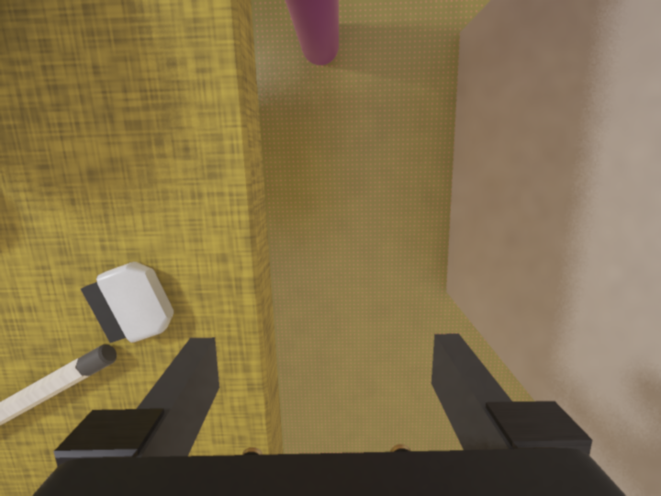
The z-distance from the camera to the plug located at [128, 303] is 15.5 cm.
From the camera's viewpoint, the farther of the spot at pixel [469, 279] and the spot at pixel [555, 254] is the spot at pixel [469, 279].
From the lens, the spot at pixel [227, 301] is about 16.5 cm away.
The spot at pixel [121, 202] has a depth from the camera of 15.5 cm.
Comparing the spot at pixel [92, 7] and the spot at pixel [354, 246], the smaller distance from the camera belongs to the spot at pixel [92, 7].
